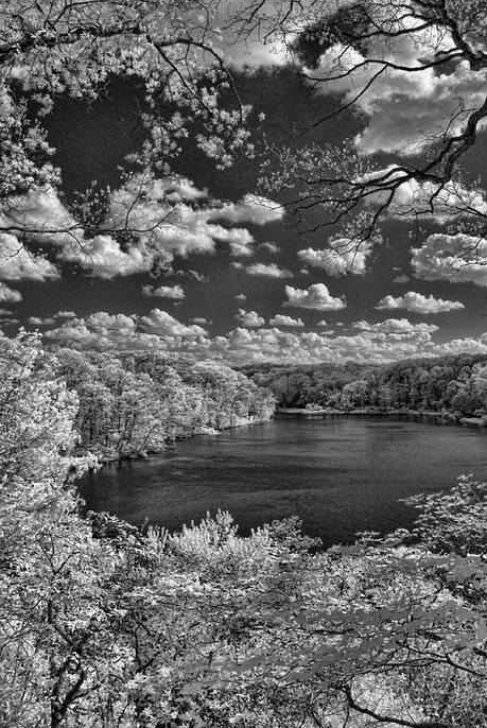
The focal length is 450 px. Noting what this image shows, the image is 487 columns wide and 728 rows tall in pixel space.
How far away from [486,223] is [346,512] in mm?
22393

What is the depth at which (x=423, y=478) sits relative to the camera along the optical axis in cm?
3167

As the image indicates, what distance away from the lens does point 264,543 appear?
14.8 meters

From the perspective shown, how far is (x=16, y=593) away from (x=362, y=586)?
18.1 feet

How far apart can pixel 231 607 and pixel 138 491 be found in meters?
23.9

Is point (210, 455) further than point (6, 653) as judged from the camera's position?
Yes

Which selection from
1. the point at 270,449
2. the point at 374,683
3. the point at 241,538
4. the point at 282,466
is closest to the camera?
the point at 374,683

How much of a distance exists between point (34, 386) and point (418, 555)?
10507 mm

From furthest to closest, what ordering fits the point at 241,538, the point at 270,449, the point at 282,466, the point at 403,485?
1. the point at 270,449
2. the point at 282,466
3. the point at 403,485
4. the point at 241,538

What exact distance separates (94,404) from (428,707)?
118 ft

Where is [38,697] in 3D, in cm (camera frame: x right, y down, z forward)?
(-254, 416, 565)

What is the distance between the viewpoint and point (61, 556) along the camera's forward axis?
7.73 metres

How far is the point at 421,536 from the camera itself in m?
13.9

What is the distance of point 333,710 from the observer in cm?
729

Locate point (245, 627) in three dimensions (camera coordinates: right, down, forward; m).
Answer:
(0.03, 3.34, 5.65)

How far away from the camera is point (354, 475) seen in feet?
110

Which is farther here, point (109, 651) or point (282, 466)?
point (282, 466)

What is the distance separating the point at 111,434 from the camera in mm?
41029

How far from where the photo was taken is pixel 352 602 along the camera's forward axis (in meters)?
5.11

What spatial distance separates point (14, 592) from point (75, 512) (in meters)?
12.7

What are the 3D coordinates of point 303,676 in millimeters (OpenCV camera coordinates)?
(621, 3201, 4553)

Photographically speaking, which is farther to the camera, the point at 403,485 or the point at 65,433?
the point at 403,485

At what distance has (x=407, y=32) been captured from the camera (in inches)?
122
